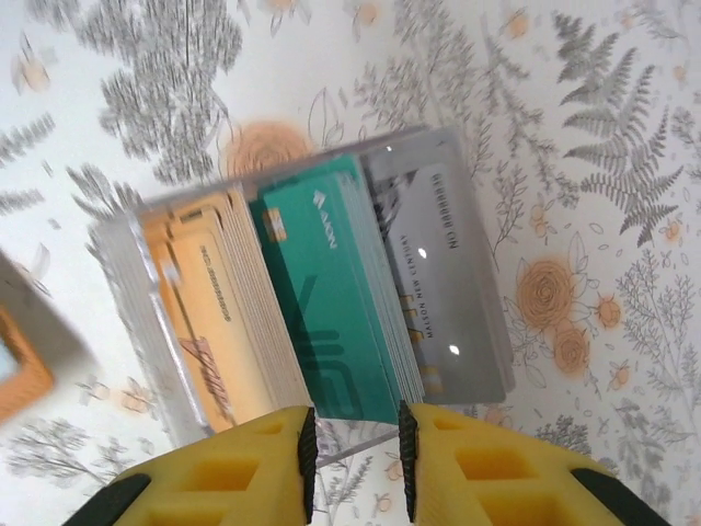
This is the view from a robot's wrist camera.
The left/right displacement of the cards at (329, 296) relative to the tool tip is 0.4 inches to the left.
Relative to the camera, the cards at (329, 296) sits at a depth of 5.6 inches.
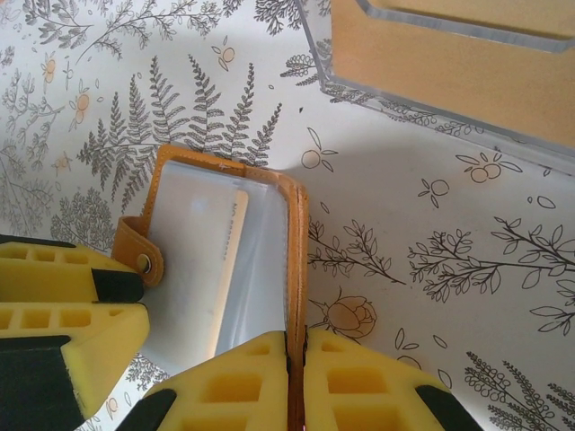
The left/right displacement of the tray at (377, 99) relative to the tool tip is 1.3 inches to the right.
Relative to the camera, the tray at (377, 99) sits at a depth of 5.3 inches.
